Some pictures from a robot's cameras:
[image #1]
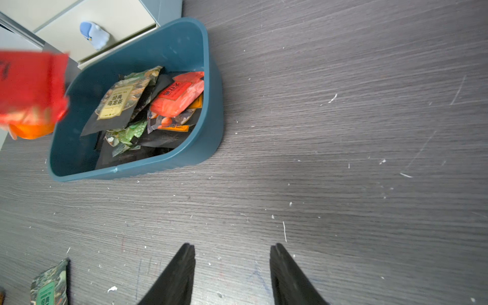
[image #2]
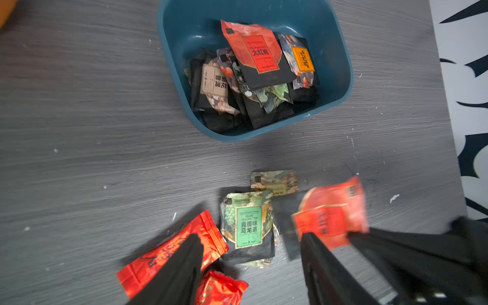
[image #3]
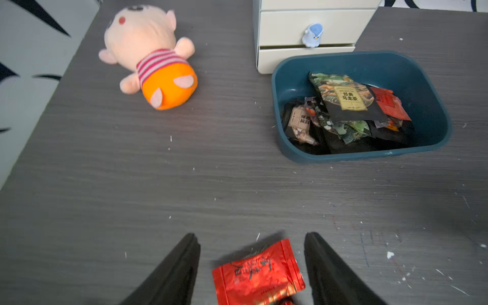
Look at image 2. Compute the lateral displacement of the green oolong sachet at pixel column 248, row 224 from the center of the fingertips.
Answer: Right by 0.2 centimeters
